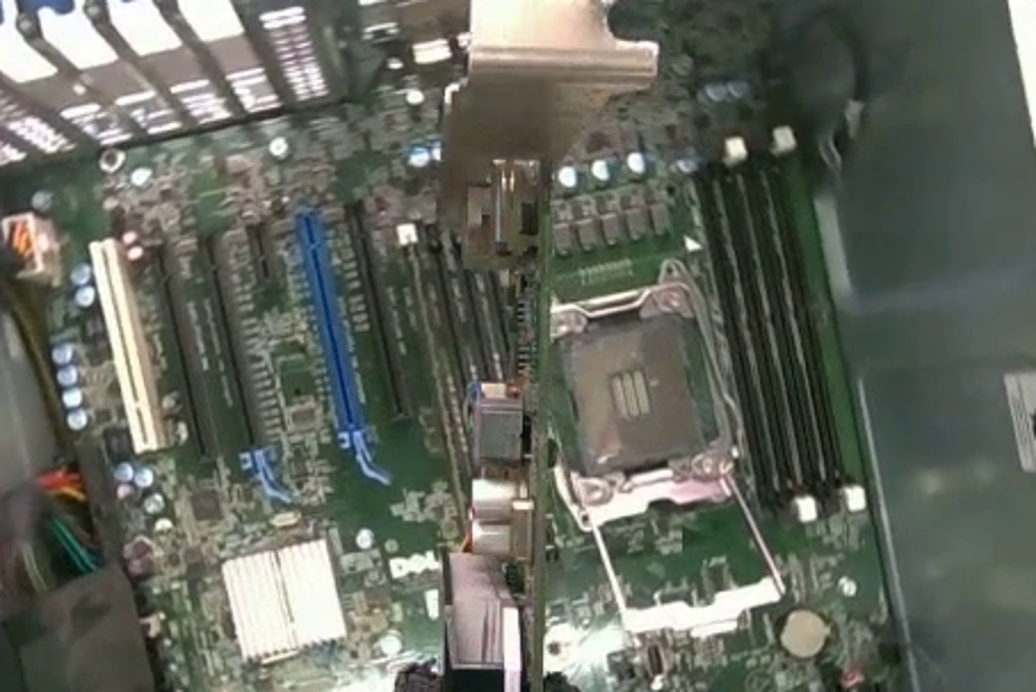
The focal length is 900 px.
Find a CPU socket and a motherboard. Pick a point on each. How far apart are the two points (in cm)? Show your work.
CPU socket: pixel (644, 437), depth ~ 37.3 cm
Motherboard: pixel (279, 346), depth ~ 37.2 cm
Gap in the image plane ~ 15.6 cm
Depth gap = 37.3 - 37.2 = 0.1 cm
Distance = sqrt(gap in the image plane**2 + depth gap**2) = sqrt(15.6**2 + 0.1**2) = 15.6 cm
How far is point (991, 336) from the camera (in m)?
0.28
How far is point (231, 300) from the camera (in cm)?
36.9
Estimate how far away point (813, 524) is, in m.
0.38
